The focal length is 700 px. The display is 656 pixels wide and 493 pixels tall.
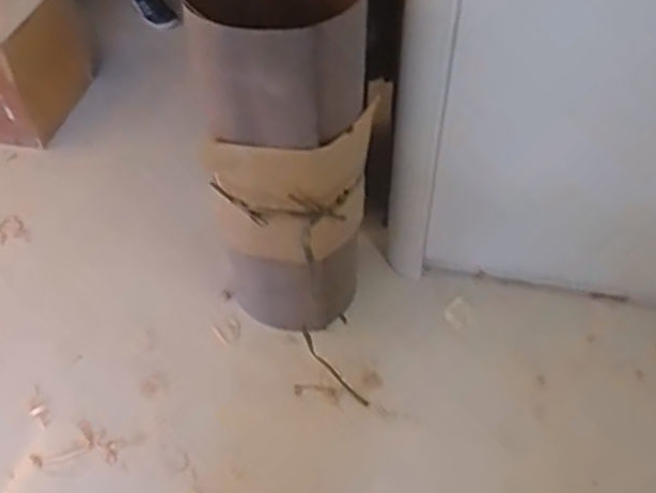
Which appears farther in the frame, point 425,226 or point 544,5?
point 425,226

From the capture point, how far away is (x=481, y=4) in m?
1.332

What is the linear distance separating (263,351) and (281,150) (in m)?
0.601

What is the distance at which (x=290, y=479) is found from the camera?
4.821 ft

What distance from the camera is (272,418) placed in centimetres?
156.0

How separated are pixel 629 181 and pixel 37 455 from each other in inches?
54.39

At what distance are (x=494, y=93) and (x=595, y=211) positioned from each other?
1.150 feet

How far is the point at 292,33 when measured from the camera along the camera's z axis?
1067 mm

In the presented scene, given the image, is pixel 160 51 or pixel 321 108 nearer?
pixel 321 108

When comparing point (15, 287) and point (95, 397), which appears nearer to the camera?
point (95, 397)

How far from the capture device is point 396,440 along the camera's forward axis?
4.958 feet

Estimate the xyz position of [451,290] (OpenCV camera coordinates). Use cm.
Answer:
(30.1, 10.5, 177.0)

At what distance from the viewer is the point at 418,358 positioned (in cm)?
162.2

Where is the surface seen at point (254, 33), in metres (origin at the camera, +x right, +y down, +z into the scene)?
(-0.117, -0.339, 1.090)

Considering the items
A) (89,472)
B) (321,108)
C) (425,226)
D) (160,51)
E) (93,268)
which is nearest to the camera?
(321,108)

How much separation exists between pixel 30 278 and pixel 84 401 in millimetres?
538

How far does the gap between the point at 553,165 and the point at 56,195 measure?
1.418 metres

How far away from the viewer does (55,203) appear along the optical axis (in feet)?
6.763

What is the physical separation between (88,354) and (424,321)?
0.816 metres

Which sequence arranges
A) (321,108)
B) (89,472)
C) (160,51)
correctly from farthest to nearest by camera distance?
1. (160,51)
2. (89,472)
3. (321,108)

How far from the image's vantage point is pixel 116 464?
4.924ft

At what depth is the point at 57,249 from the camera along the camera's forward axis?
6.631 feet

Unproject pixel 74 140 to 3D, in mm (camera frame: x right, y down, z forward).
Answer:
(-819, -341, 2181)
